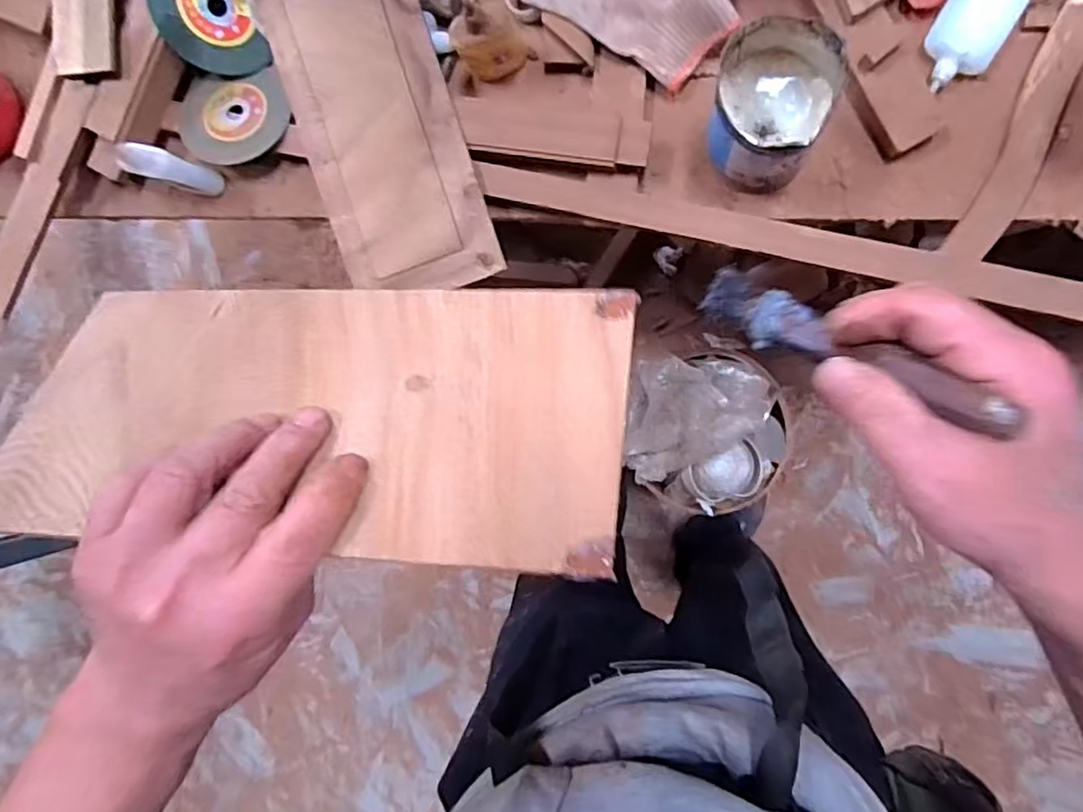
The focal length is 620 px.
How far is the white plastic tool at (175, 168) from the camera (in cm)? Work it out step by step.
Edge pixels: (113, 151), (225, 184)
Physical size parallel to the image plane ≈ 10.2 cm
Size in pixels = √((225 − 113)² + (184 − 151)²) = 117 px
Distance from the camera = focal length × physical size / size in pixels = 620 × 10.2 / 117 = 54.1 cm
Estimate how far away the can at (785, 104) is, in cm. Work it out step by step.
Edge pixels: (774, 15), (774, 192)
Physical size parallel to the image plane ≈ 13.0 cm
Size in pixels = 192 − 15 = 177 px
Distance from the camera = focal length × physical size / size in pixels = 620 × 13.0 / 177 = 45.5 cm
